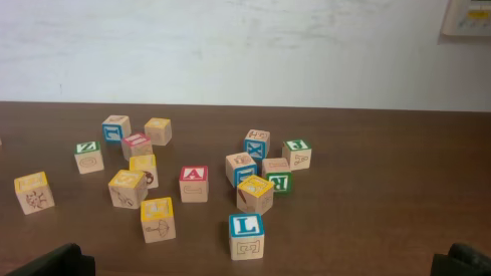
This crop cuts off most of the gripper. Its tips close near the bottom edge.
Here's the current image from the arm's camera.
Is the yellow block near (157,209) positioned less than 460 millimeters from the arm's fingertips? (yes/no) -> yes
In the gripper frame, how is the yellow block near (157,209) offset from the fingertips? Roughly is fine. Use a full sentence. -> In the end effector's own frame, reaching the yellow block near (157,209) takes a move of 87 millimeters to the left, 121 millimeters down and 194 millimeters forward.
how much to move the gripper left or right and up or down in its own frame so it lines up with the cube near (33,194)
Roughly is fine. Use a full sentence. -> The alignment correction needed for the cube near (33,194) in the gripper frame is 233 millimeters to the left and 126 millimeters down.
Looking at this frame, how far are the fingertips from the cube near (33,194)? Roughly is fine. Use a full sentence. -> From the end effector fingertips to the cube near (33,194) it is 348 millimeters.
